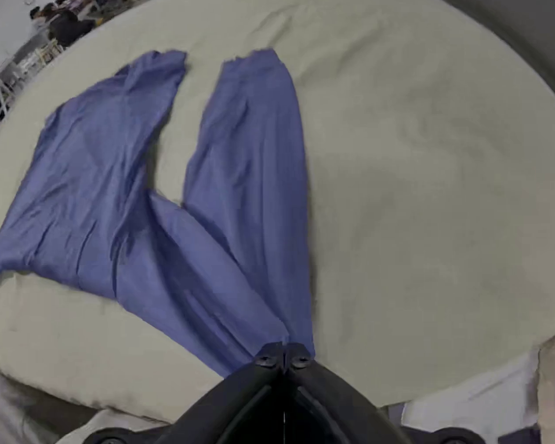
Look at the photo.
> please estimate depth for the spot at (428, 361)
6.0 inches
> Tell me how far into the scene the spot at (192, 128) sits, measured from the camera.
10.6 inches
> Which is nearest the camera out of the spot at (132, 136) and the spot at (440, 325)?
the spot at (440, 325)
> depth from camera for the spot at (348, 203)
8.2 inches
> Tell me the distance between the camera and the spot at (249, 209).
8.8 inches
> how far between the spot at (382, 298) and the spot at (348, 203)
3.3 inches
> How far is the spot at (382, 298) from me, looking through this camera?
7.1 inches
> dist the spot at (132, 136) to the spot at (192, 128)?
3.6 inches
